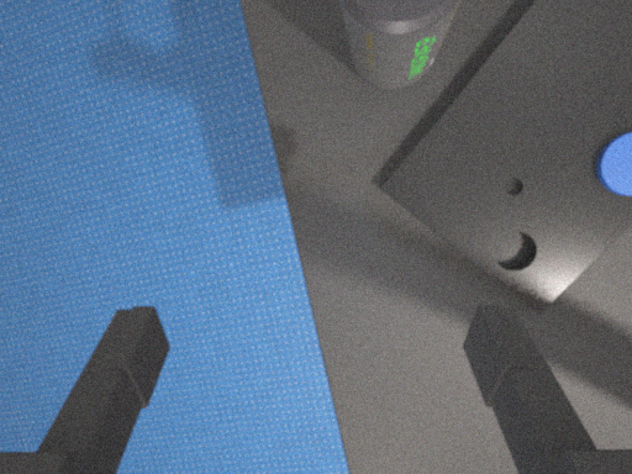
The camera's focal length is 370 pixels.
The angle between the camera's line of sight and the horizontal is 77 degrees.
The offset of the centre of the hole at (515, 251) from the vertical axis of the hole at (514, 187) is 4.9 cm.
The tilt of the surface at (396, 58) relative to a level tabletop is 90 degrees.
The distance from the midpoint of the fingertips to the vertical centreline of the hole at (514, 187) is 12.8 cm.
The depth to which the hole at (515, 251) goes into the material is 1.3 cm.
